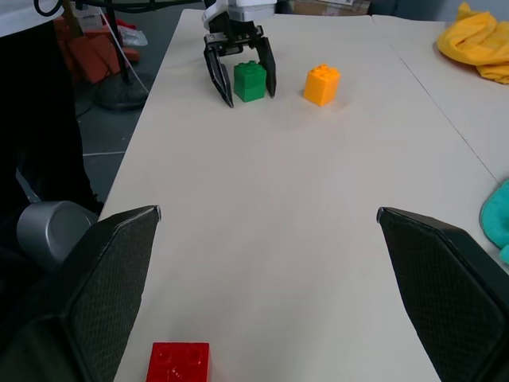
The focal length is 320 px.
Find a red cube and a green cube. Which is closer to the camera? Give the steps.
Red cube: pixel (176, 361), depth ≈ 16.0 cm
Green cube: pixel (250, 75), depth ≈ 38.4 cm
Comparison: 16.0 < 38.4
Answer: red cube
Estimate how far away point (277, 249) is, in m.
0.251
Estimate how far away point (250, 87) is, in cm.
39.4
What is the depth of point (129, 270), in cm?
7.7
